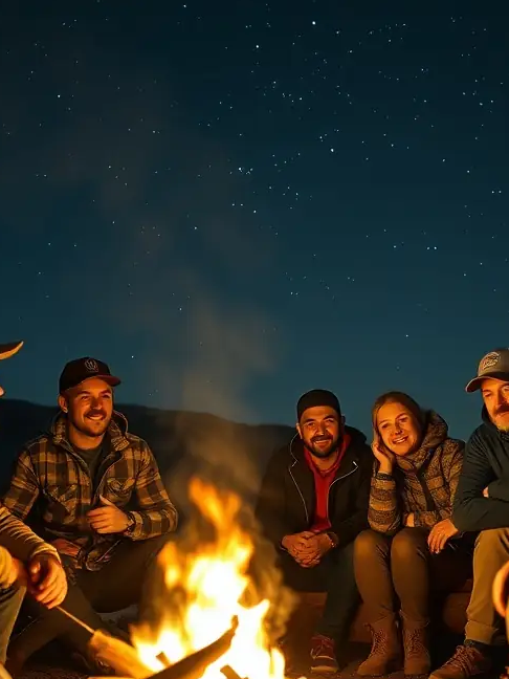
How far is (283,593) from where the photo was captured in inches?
267

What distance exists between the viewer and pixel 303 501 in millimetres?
7138

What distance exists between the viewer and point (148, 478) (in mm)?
6953

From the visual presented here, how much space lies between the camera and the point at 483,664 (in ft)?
18.1

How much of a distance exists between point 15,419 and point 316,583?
116 ft

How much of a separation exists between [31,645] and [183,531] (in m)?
1.39

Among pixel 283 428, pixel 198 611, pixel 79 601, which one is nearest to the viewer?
pixel 198 611

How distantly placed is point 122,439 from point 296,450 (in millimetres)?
1488

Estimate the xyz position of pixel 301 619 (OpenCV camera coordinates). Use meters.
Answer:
(0.37, 2.25, 6.78)

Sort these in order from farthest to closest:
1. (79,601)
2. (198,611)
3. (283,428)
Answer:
1. (283,428)
2. (79,601)
3. (198,611)

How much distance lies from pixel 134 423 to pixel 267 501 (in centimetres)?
3547

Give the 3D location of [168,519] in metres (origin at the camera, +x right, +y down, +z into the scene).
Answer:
(-0.69, 1.44, 6.83)

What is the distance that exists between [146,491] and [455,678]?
9.19 feet

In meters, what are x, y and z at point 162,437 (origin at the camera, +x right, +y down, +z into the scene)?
(-4.19, 4.52, 39.40)

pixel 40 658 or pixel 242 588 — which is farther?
pixel 40 658

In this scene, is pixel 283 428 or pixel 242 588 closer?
pixel 242 588

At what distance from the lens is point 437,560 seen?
20.6 ft

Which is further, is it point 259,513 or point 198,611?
point 259,513

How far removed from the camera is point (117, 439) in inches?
273

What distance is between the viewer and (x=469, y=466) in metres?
6.19

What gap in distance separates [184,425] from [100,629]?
3769 centimetres

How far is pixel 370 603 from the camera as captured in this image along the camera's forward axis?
6354 millimetres

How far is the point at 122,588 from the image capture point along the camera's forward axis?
6.55 m
